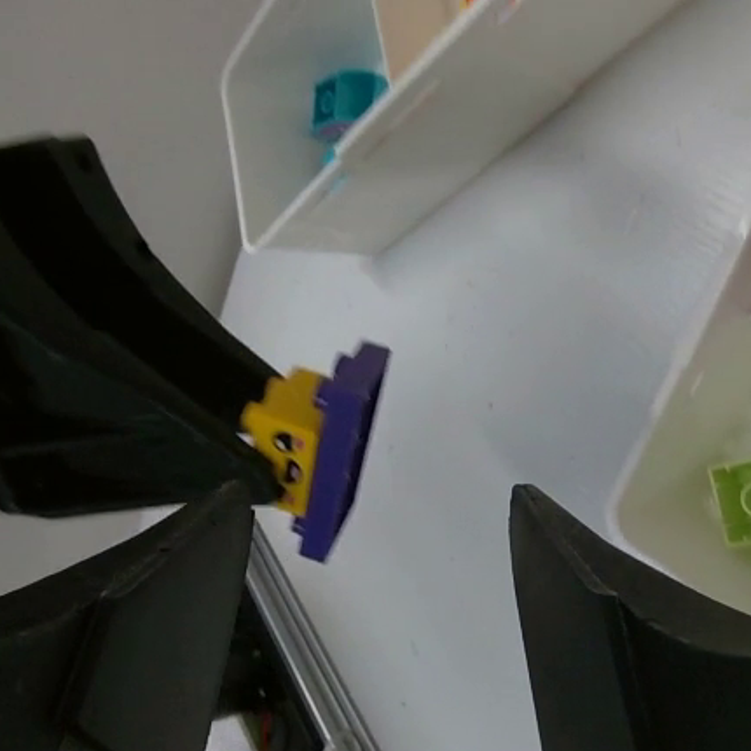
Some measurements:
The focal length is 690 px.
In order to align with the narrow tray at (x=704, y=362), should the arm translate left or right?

Compared with the jaws, the narrow tray at (x=704, y=362) is off to the right.

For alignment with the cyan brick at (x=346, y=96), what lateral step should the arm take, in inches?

For the fingers to line up with the cyan brick at (x=346, y=96), the hand should shift 1.3 inches to the left.

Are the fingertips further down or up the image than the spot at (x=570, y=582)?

In the image, the fingertips appear further up.

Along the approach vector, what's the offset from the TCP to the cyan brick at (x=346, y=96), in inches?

Along where the gripper points, the separation between its tips and the cyan brick at (x=346, y=96) is 14.0 inches.

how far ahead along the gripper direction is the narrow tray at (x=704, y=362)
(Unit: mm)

The remaining forward travel before the fingers are even with the narrow tray at (x=704, y=362) is 88 millimeters.

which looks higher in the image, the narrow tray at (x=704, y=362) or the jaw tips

In the image, the narrow tray at (x=704, y=362) appears higher than the jaw tips.

